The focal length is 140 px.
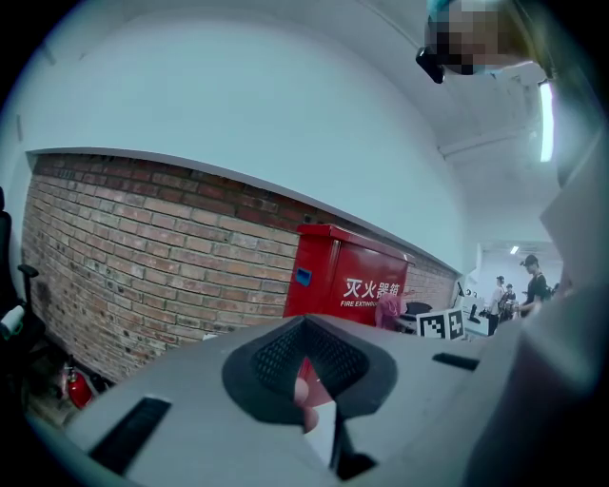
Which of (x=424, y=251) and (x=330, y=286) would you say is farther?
(x=424, y=251)

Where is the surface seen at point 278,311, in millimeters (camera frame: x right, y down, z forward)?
(-131, 332, 663)

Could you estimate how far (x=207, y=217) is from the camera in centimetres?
53.2

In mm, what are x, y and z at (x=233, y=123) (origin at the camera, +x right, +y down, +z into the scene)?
(-266, -453, 410)

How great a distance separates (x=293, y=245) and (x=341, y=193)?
326 millimetres

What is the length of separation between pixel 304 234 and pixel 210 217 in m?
0.417

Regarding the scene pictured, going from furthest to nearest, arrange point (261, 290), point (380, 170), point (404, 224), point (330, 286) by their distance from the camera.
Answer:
point (404, 224) → point (380, 170) → point (261, 290) → point (330, 286)

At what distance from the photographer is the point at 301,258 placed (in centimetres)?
40.3

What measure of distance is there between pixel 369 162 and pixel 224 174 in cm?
69.6

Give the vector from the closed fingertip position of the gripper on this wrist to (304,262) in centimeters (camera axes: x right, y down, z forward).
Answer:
(-0.8, -0.6, 26.7)

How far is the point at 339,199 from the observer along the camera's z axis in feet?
1.975

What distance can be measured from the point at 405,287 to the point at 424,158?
1.184 m

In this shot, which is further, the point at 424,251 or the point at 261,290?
the point at 424,251

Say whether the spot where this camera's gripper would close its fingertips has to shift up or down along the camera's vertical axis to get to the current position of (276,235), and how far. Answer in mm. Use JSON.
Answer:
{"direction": "up", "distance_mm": 94}

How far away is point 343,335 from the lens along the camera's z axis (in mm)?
74

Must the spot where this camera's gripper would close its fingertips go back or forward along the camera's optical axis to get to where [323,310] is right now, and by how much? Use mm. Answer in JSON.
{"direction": "forward", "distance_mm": 179}

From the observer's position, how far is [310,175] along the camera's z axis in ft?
1.778

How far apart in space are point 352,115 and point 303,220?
65.4 centimetres

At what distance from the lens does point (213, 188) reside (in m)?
0.534

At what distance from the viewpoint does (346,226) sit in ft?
2.646

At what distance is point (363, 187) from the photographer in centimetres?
65.3

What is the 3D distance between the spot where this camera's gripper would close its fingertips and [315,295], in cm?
20.5

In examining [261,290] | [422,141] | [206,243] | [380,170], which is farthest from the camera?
[422,141]

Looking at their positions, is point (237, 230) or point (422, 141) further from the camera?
point (422, 141)

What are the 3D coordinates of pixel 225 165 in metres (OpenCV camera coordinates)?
(-0.274, -0.269, 0.421)

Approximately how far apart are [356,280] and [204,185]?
0.673m

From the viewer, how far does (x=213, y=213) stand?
0.541 m
